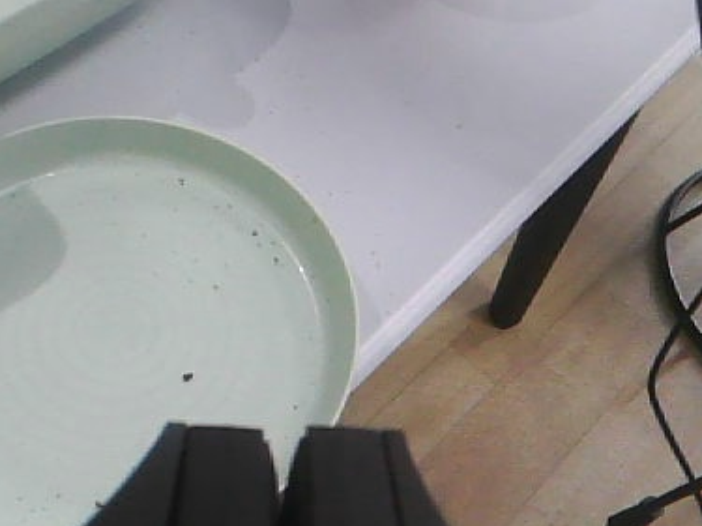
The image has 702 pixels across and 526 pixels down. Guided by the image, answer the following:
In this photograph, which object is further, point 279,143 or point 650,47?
point 650,47

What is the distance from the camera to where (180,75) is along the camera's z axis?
0.426m

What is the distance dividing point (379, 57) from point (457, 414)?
2.701 ft

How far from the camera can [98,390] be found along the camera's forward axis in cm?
33.0

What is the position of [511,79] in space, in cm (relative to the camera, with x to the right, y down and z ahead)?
(7.8, -9.0, 46.1)

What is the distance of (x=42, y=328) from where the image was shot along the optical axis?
0.340m

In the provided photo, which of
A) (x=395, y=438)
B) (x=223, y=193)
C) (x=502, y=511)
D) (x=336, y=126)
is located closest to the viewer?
(x=395, y=438)

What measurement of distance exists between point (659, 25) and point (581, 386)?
0.833 m

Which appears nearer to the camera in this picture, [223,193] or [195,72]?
[223,193]

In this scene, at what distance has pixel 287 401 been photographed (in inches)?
13.42

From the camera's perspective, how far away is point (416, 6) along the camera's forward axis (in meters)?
0.479

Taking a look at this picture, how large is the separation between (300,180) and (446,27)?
0.423 ft

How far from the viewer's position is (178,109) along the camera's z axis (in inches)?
16.36

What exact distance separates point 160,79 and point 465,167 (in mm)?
146

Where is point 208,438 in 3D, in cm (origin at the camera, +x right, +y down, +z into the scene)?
(-1.7, 2.1, 10.8)

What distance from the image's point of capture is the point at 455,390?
48.36 inches

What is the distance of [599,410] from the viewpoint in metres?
1.253

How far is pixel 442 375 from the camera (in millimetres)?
1237

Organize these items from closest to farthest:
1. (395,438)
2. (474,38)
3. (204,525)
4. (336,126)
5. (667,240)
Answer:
(204,525) < (395,438) < (336,126) < (474,38) < (667,240)

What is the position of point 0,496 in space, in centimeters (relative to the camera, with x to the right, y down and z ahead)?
(-11.9, 7.9, 30.4)

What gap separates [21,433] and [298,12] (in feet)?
0.828

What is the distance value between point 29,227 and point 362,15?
0.669ft
